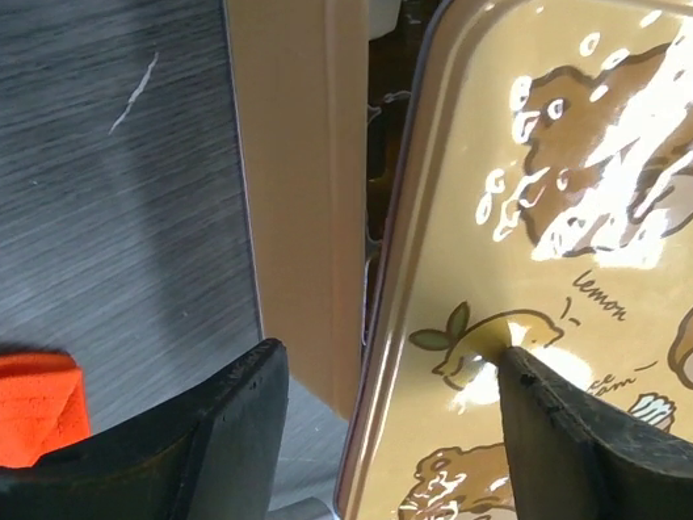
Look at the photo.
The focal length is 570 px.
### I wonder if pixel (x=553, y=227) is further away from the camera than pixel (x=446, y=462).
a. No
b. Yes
a

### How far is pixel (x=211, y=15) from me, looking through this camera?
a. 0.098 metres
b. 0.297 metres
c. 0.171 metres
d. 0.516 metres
c

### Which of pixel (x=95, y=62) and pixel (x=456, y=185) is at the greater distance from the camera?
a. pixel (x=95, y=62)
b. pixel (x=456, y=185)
a

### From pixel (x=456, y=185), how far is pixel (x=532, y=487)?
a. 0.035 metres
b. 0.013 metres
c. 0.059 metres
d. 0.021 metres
c

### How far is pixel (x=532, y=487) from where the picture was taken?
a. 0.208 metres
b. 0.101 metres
b

